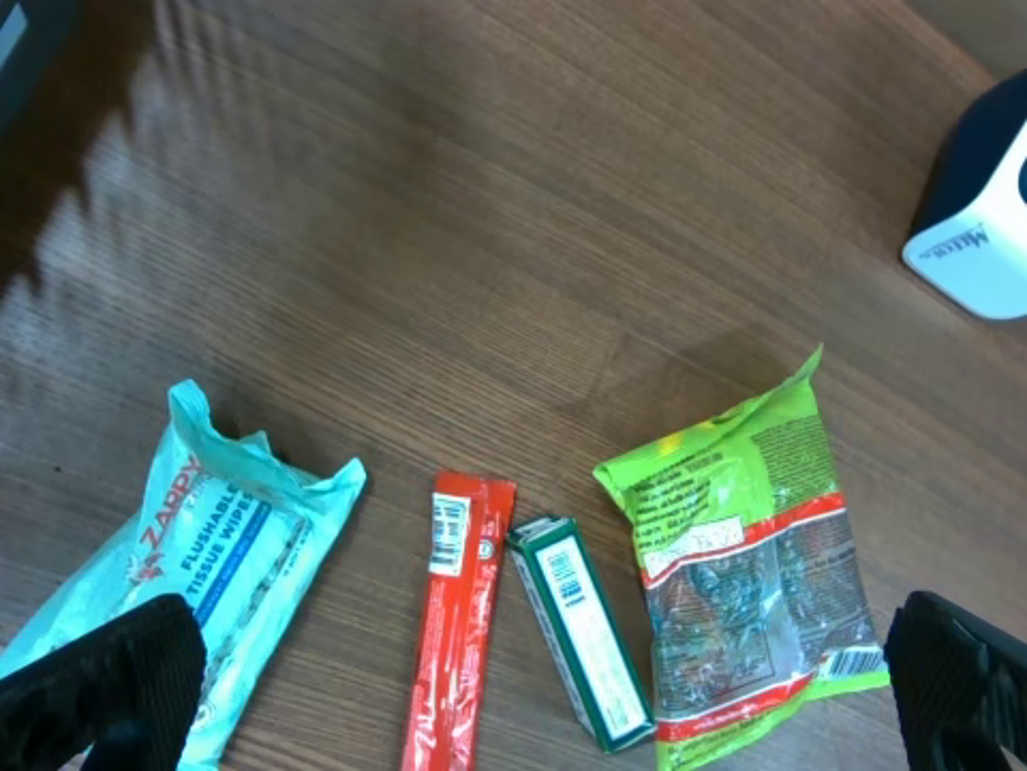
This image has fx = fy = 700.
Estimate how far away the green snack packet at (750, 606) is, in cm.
31.8
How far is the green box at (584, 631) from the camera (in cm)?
27.8
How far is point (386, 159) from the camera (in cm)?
30.7
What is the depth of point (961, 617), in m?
0.082
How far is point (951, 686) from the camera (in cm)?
8.1
